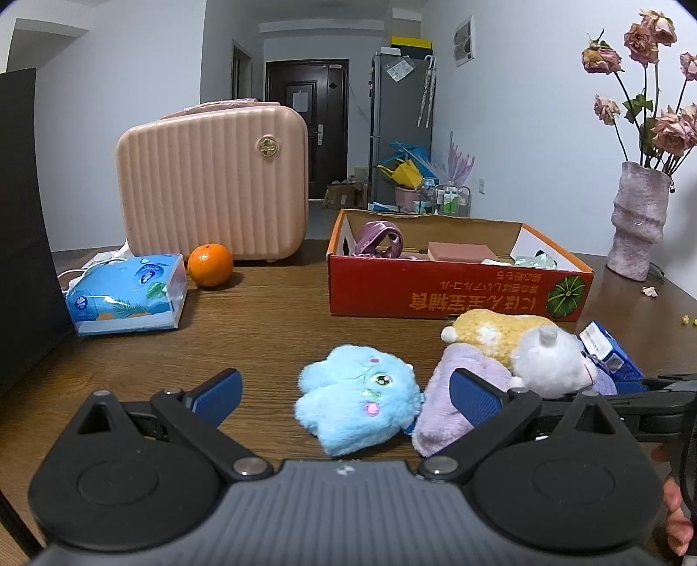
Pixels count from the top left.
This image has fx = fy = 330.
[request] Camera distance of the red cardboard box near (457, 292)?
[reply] Roughly 0.336 metres.
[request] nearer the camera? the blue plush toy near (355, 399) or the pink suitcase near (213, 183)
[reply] The blue plush toy.
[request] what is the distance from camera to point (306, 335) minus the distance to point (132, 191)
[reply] Roughly -0.080 metres.
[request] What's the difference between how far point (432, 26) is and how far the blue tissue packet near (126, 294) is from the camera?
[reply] Roughly 1.955 metres.
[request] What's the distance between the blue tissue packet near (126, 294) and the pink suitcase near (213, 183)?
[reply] Roughly 0.206 metres.
